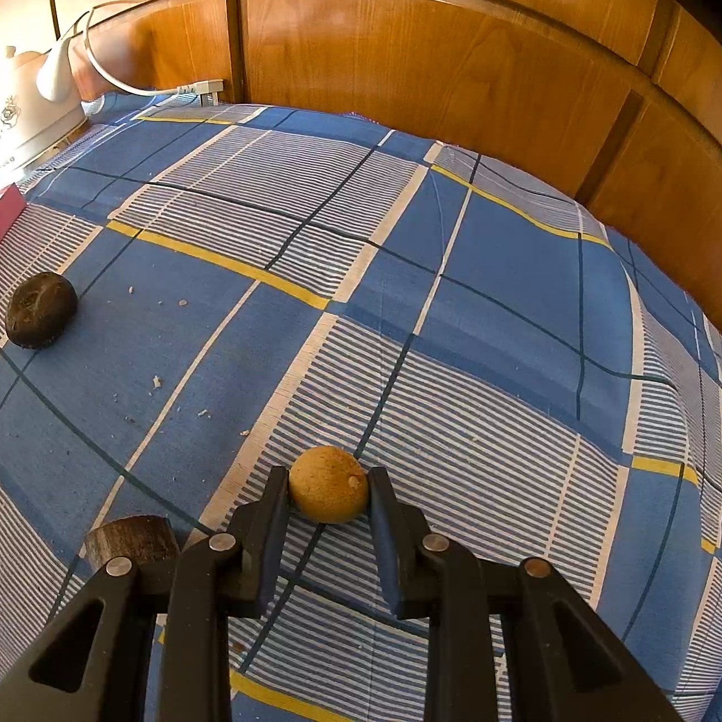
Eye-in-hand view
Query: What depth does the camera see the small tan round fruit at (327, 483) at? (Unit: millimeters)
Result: ~105 mm.
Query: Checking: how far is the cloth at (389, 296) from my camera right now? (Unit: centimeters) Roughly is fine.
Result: ~16 cm.
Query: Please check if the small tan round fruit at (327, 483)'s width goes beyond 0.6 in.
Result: Yep.
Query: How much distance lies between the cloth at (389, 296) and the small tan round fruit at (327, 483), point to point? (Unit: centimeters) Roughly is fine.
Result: ~10 cm.
